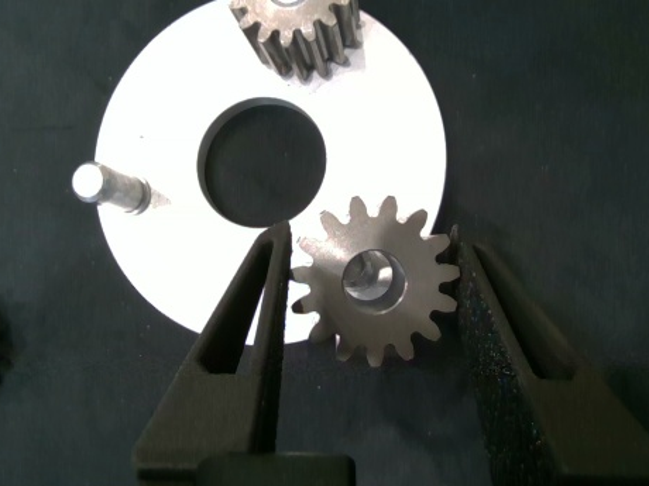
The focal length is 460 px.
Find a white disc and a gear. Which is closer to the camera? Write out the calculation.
White disc: pixel (198, 78), depth ≈ 17.9 cm
Gear: pixel (380, 312), depth ≈ 10.9 cm
Comparison: 10.9 < 17.9
Closer to the camera: gear
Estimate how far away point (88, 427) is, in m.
0.184
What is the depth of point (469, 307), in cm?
10.4
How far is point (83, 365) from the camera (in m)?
0.186
